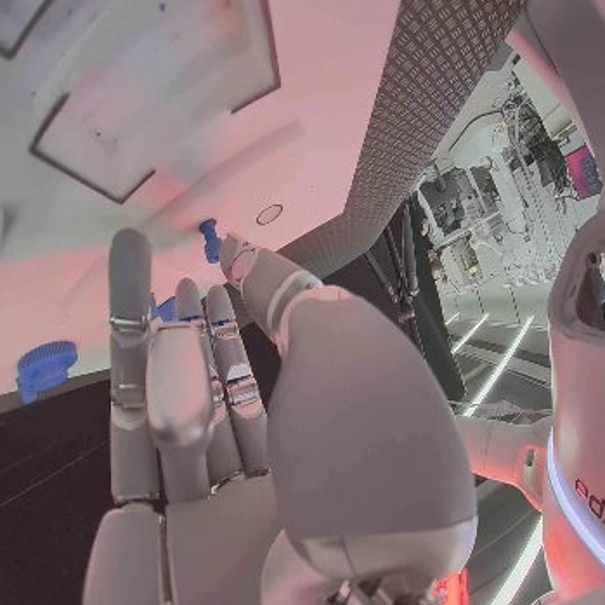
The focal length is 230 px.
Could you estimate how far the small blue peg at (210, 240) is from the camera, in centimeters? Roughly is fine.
13
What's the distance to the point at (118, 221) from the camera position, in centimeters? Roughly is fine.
9
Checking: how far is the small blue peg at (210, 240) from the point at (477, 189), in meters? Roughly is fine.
3.41
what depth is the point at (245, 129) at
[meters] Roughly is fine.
0.09
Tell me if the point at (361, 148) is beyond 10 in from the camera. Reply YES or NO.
NO
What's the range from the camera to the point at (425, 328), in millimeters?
1336
